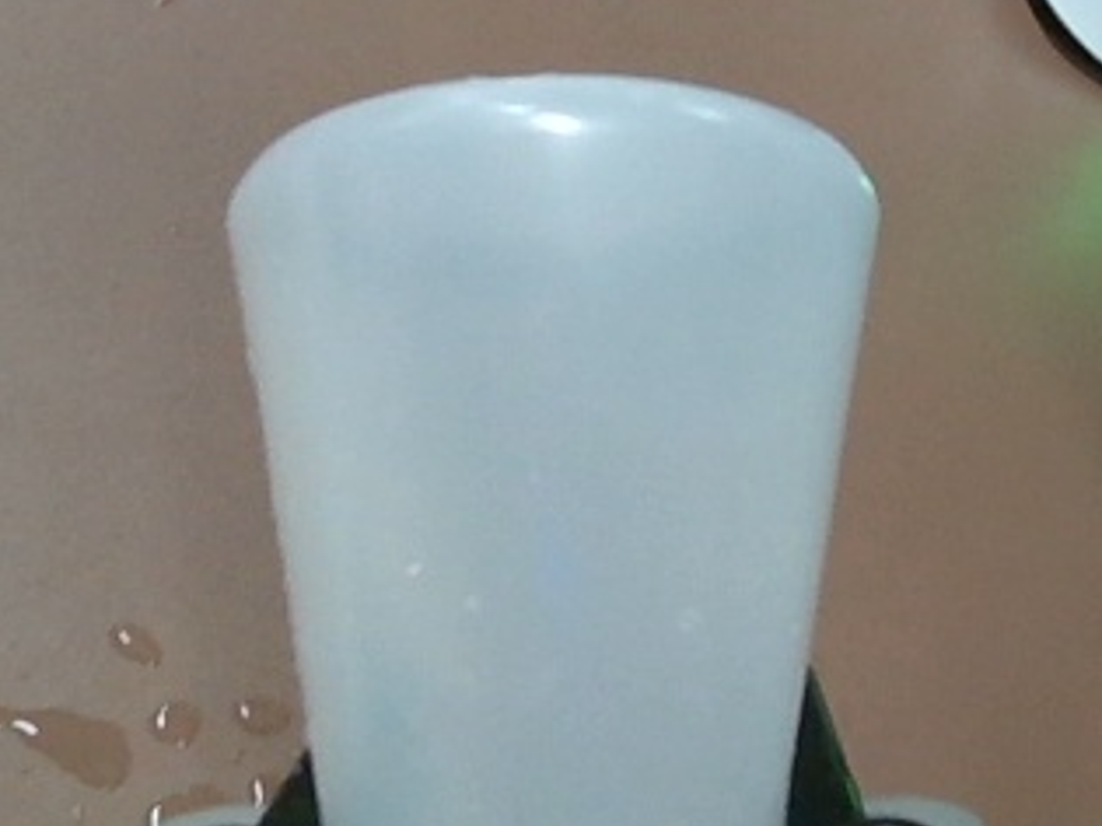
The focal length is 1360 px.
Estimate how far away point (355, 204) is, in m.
0.126
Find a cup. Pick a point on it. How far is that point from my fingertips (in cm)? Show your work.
Where the fingertips would meet: at (583, 729), depth ≈ 16.4 cm
Cup: at (551, 309), depth ≈ 12.1 cm
Forward = object depth − fingertip depth = 12.1 − 16.4 = -4.3 cm
Right of the fingertips ≈ 0.0 cm
Down from the fingertips ≈ -5.3 cm
Distance = √(forward² + right² + down²) = √((-4.3)² + 0.0² + (-5.3)²) = 6.8 cm
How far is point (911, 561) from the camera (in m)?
0.439
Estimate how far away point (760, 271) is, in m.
0.127
